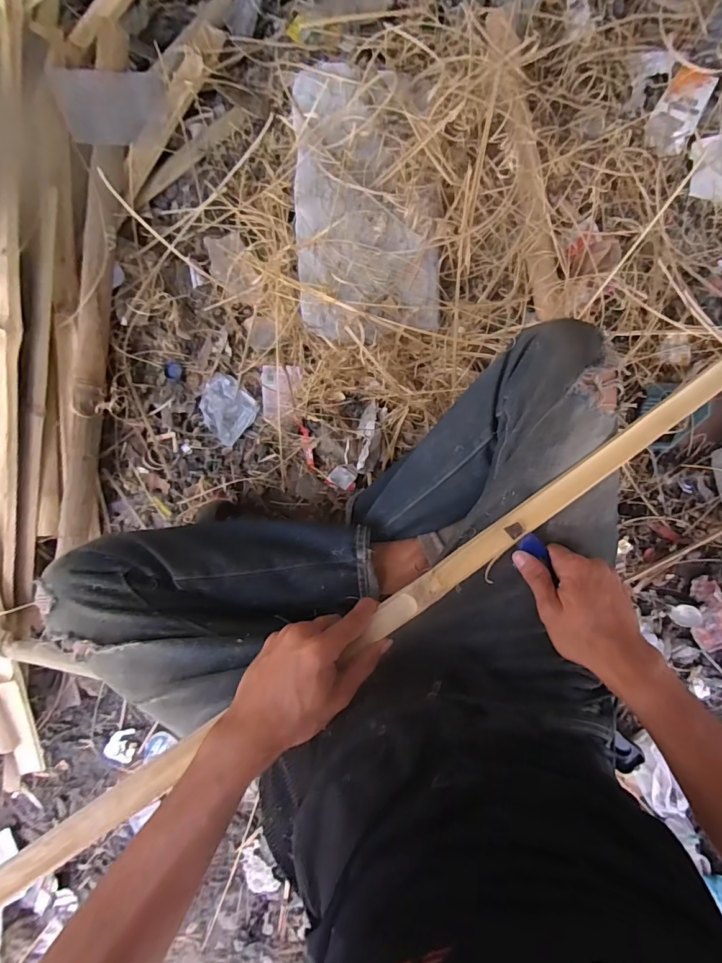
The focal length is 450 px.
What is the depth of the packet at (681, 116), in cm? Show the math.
Edges: (707, 70), (658, 155)
True span ≈ 14.7 cm
Span in pixels = √((707 − 658)² + (155 − 70)²) = 98 px
Depth = focal length × true span / span in pixels = 450 × 14.7 / 98 = 67.5 cm
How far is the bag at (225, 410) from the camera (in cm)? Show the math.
Edges: (205, 384), (249, 428)
True span ≈ 9.8 cm
Span in pixels = √((249 − 205)² + (428 − 384)²) = 62 px
Depth = focal length × true span / span in pixels = 450 × 9.8 / 62 = 71.1 cm
